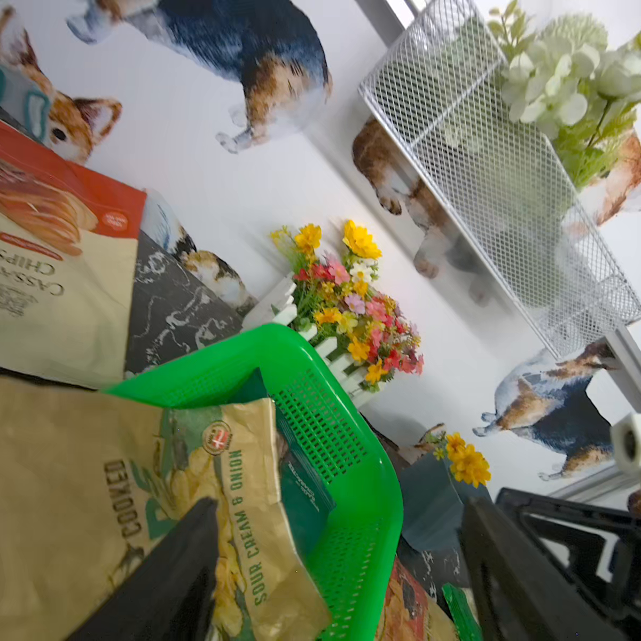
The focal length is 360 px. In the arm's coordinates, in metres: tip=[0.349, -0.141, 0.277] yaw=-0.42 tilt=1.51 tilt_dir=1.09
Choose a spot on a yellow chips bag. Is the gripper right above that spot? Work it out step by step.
Yellow chips bag: pixel (78, 500)
Spot straight below the gripper: below the picture
Gap right in the picture: about -0.031 m
Gap up in the picture: about 0.065 m
Picture right, in the arm's axes = (cos(yaw), sin(yaw)) = (cos(-0.42), sin(-0.42)) = (0.913, -0.408)
Picture up, in the arm's axes = (-sin(yaw), cos(yaw)) = (0.408, 0.913)
Move = gap right * picture right + gap up * picture up = -0.031 * (0.913, -0.408) + 0.065 * (0.408, 0.913) = (-0.002, 0.072) m
Target = tip + move = (0.349, -0.141) + (-0.002, 0.072) = (0.347, -0.069) m
Length of the move = sqrt((-0.002)^2 + 0.072^2) = 0.072 m
Lined up (within 0.02 m)? 0.072 >= 0.02, so no
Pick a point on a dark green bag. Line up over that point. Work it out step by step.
Dark green bag: pixel (305, 492)
Spot straight below the gripper: below the picture
Gap right in the picture: about 0.186 m
Gap up in the picture: about 0.204 m
Picture right, in the arm's axes = (cos(yaw), sin(yaw)) = (cos(-0.42), sin(-0.42)) = (0.913, -0.408)
Picture up, in the arm's axes = (-sin(yaw), cos(yaw)) = (0.408, 0.913)
Move = gap right * picture right + gap up * picture up = 0.186 * (0.913, -0.408) + 0.204 * (0.408, 0.913) = (0.253, 0.110) m
Target = tip + move = (0.349, -0.141) + (0.253, 0.110) = (0.602, -0.031) m
Length of the move = sqrt(0.253^2 + 0.110^2) = 0.276 m
Lined up before moving (within 0.02 m)? 0.276 >= 0.02, so no
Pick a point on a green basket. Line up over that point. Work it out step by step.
Green basket: pixel (361, 482)
Spot straight below the gripper: below the picture
Gap right in the picture: about 0.252 m
Gap up in the picture: about 0.235 m
Picture right, in the arm's axes = (cos(yaw), sin(yaw)) = (cos(-0.42), sin(-0.42)) = (0.913, -0.408)
Picture up, in the arm's axes = (-sin(yaw), cos(yaw)) = (0.408, 0.913)
Move = gap right * picture right + gap up * picture up = 0.252 * (0.913, -0.408) + 0.235 * (0.408, 0.913) = (0.326, 0.112) m
Target = tip + move = (0.349, -0.141) + (0.326, 0.112) = (0.675, -0.029) m
Length of the move = sqrt(0.326^2 + 0.112^2) = 0.345 m
Lined up before moving (within 0.02 m)? 0.345 >= 0.02, so no
